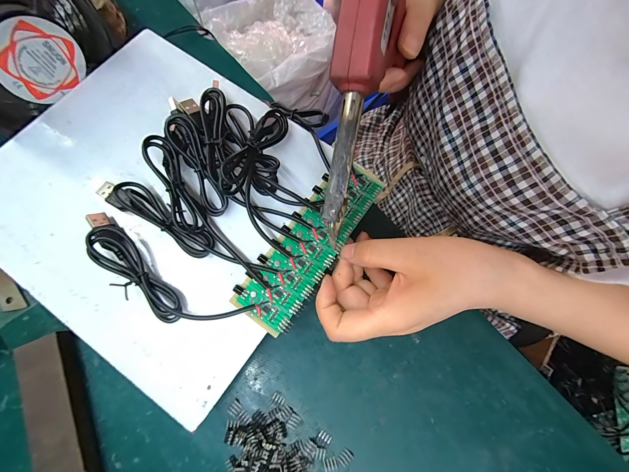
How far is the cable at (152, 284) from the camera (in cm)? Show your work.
Endpoints: (93, 215), (250, 310)
Real span ≈ 12.5 cm
Span in pixels = sqrt((250 - 93)^2 + (310 - 215)^2) = 184 px
Focal length ≈ 280 px
Distance from the camera = focal length * real span / span in pixels = 280 * 12.5 / 184 = 19.0 cm
